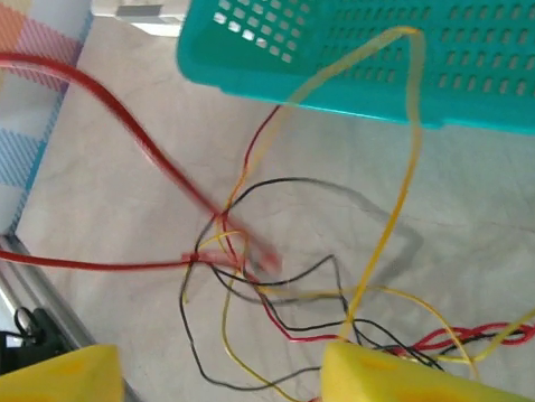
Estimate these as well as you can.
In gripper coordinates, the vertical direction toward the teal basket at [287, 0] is up.
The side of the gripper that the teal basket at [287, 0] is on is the right.
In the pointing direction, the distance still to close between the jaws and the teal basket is 31.0 cm.
